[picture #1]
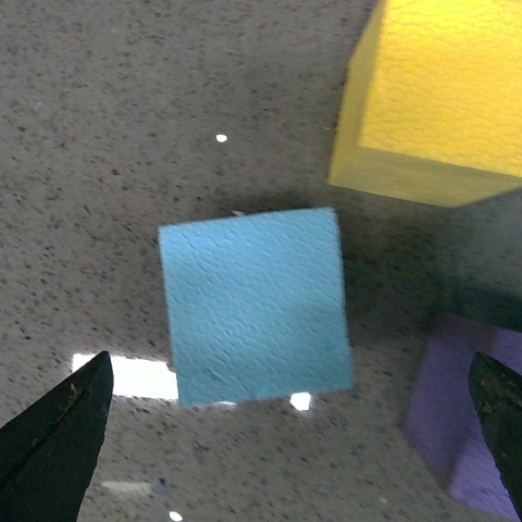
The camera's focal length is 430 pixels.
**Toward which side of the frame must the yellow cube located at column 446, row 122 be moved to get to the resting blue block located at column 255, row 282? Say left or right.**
left

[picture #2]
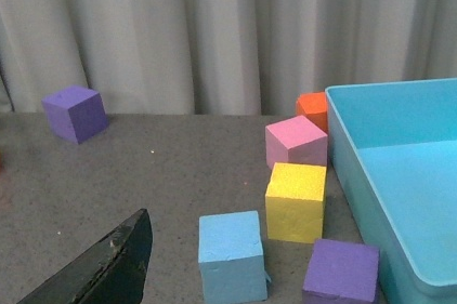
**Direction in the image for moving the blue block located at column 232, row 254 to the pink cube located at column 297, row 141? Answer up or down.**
up

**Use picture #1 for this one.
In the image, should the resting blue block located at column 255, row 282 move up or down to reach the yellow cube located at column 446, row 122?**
up

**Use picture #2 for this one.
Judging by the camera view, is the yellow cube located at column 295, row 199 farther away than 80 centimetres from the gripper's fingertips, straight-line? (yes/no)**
no

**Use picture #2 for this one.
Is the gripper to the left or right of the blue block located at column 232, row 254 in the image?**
right

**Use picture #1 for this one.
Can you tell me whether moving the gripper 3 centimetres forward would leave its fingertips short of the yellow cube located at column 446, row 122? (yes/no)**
yes

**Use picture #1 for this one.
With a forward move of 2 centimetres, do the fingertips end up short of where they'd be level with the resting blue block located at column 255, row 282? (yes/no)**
yes

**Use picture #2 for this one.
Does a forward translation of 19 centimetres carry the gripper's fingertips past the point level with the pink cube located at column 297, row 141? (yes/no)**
no

